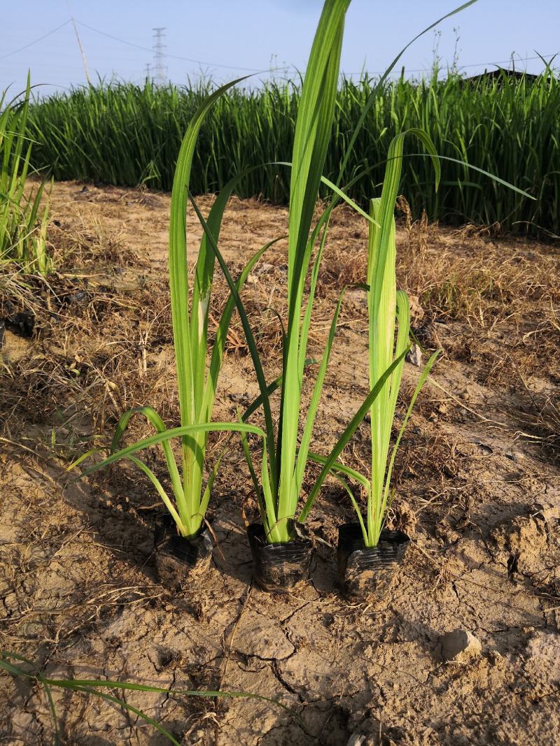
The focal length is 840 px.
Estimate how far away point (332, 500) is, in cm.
116.3
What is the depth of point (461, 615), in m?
0.986
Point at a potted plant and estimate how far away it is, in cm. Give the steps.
Pixel: (193, 382)
Endpoints: (175, 584), (215, 91)
Span in the image = √((215 − 175)² + (584 − 91)²) = 495 px
Real span ≈ 55.7 cm
Distance from the camera = focal length × real span / span in the image = 840 × 55.7 / 495 = 94.5 cm
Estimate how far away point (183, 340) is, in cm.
91.0
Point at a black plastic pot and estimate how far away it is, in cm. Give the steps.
Pixel: (368, 561)
Endpoints: (341, 590), (396, 531)
Span in the image = √((396 − 341)² + (590 − 531)²) = 81 px
Real span ≈ 9.5 cm
Distance from the camera = focal length × real span / span in the image = 840 × 9.5 / 81 = 98.5 cm
